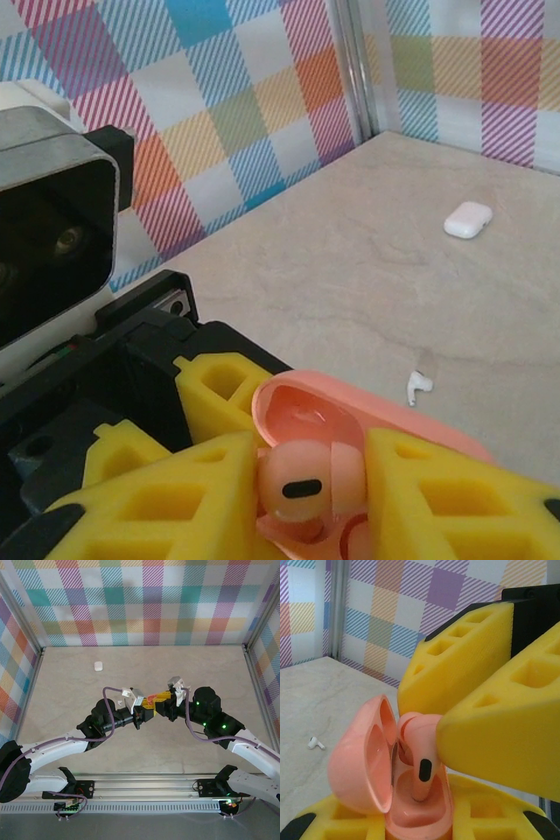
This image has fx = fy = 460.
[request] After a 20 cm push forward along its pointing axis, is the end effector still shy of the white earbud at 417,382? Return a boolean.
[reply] True
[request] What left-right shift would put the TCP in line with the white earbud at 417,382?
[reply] 10.1 cm to the right
